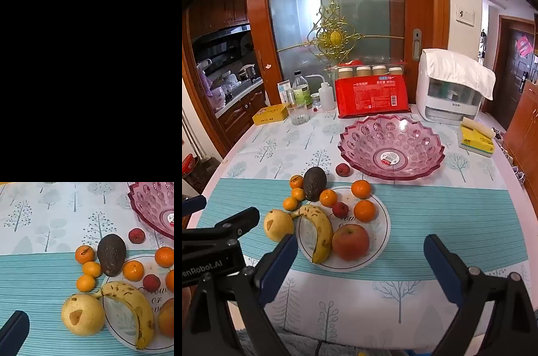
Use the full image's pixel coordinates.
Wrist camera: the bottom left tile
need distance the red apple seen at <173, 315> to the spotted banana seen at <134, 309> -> roughly 2.7 in
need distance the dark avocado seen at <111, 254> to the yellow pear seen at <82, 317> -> roughly 5.1 in
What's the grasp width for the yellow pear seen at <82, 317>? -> Approximately 2.7 in.
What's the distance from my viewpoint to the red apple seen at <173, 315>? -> 10.2 in from the camera.
